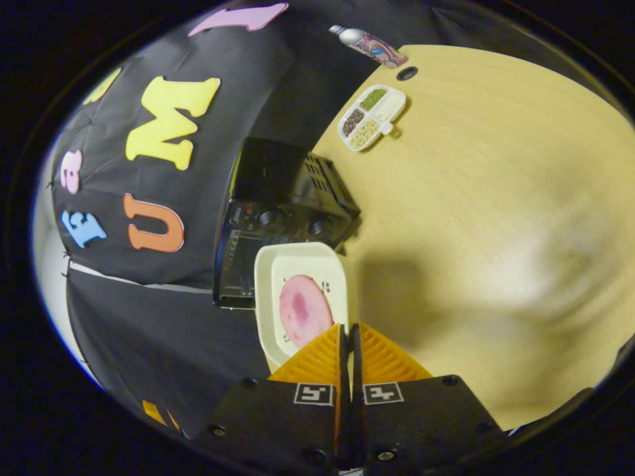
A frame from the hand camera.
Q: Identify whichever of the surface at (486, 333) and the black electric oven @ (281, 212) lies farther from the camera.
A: The black electric oven @ (281, 212).
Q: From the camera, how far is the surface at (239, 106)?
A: 47 cm.
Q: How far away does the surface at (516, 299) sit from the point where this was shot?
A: 12 cm.
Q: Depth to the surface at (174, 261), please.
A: 86 cm.
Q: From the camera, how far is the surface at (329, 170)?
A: 39 cm.
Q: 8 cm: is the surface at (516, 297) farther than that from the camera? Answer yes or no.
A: Yes.
